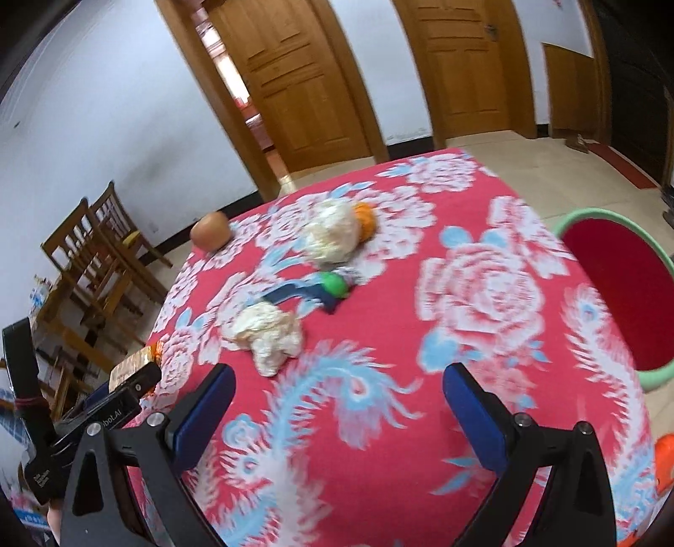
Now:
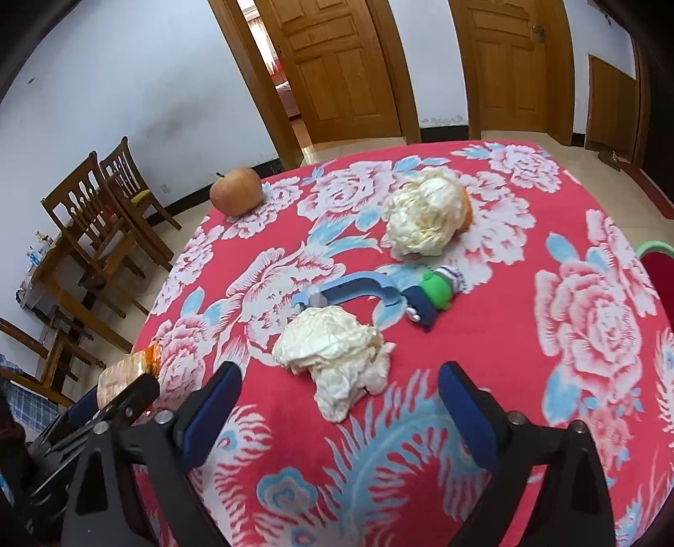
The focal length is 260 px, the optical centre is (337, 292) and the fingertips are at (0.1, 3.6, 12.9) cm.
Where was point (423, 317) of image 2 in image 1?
[326, 304]
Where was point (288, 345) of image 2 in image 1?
[235, 327]
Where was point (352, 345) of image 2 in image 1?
[269, 321]
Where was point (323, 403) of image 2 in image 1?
[259, 363]
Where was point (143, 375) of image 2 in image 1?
[149, 363]
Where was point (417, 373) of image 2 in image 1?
[321, 342]
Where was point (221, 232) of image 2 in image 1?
[203, 265]
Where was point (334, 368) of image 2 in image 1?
[260, 337]
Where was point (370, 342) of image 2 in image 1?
[283, 320]
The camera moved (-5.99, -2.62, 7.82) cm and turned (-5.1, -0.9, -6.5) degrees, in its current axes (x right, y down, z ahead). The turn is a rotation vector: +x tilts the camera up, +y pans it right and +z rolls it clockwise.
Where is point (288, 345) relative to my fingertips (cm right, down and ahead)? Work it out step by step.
Same point in image 1: (235, 327)
Lens distortion: small
Corrected for the turn = (235, 327) rotated by (5.1, 0.9, 6.5) degrees = (238, 292)
Parallax in y = 292 - 345 = -53 px
Pixels from centre = 292 - 292 = 0 px
Depth = (focal length * move down - pixels from centre * move ahead) / parallax = (260 * (-2.62) - 0 * 7.82) / (-53) = (-681.2 - 0) / (-53) = -681.2 / (-53) = 12.9 cm
Right of the camera = (x - centre x) * depth / focal length = (288 - 337) * 12.9 / 260 = -2.4 cm
Down from the camera = (y - centre y) * depth / focal length = (345 - 292) * 12.9 / 260 = 2.6 cm
From the fingertips = (right, down, depth) - fingertips = (-2.4, 2.6, 12.9) - (0.1, 3.6, 12.9) = (-2.5, -1.0, 0.0) cm
Between the fingers? maybe
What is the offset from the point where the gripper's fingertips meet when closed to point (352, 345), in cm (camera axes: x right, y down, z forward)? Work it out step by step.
Same point in image 1: (269, 321)
Lens distortion: small
Corrected for the turn = (269, 321) rotated by (5.1, 0.9, 6.5) degrees = (272, 290)
Parallax in x = 272 - 352 = -80 px
Pixels from centre = 272 - 337 = -65 px
Depth = (focal length * move right - pixels from centre * move ahead) / parallax = (260 * (-5.99) - (-65) * 7.82) / (-80) = (-1557.4 - (-508.3)) / (-80) = -1049.1 / (-80) = 13.1 cm
Right of the camera = (x - centre x) * depth / focal length = (352 - 337) * 13.1 / 260 = 0.8 cm
Down from the camera = (y - centre y) * depth / focal length = (345 - 292) * 13.1 / 260 = 2.7 cm
From the fingertips = (right, down, depth) - fingertips = (0.8, 2.7, 13.1) - (0.1, 3.6, 12.9) = (0.7, -0.9, 0.2) cm
Between the fingers? yes
